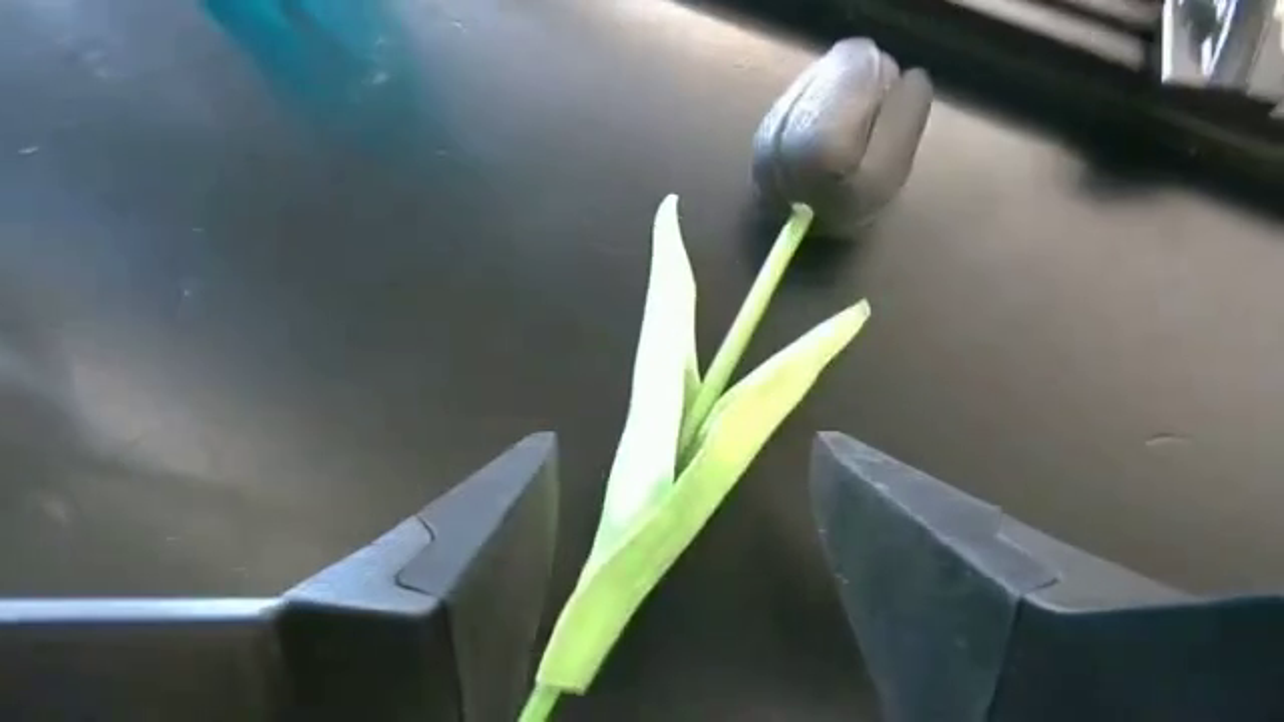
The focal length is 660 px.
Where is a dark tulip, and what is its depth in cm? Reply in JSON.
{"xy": [843, 111], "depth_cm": 13.8}
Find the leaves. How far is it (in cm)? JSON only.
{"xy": [673, 434], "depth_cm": 13.5}
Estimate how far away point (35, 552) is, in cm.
15.3
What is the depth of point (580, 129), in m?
0.18
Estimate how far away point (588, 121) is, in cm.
18.2
